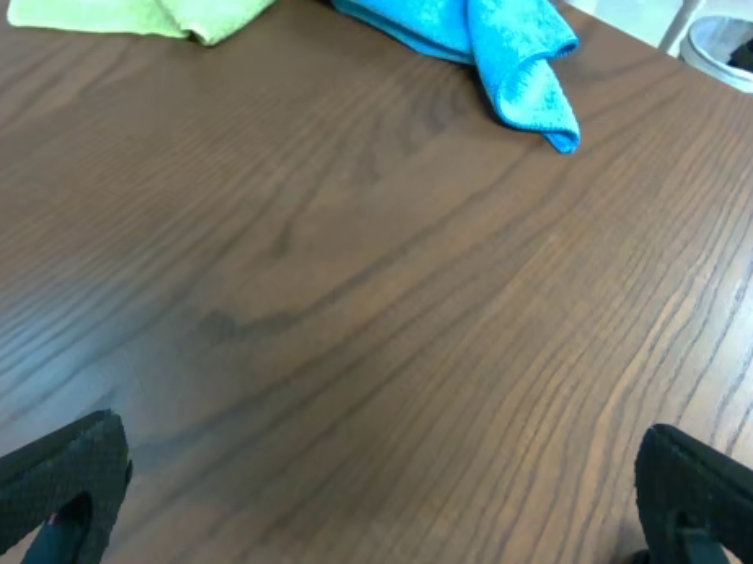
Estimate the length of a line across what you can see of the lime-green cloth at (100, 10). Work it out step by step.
Actual span ≈ 17.5 cm
Edge pixels: (8, 10), (261, 10)
Span in pixels = 261 − 8 = 253 px
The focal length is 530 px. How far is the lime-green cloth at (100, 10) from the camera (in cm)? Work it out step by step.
Distance = focal length × actual span ÷ span in pixels = 530 × 17.5 ÷ 253 = 36.7 cm
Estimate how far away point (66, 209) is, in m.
0.281
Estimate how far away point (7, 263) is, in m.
0.259
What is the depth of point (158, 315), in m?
0.251
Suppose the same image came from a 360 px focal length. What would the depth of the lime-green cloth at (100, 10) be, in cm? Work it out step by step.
Distance = focal length × actual span ÷ span in pixels = 360 × 17.5 ÷ 253 = 24.9 cm
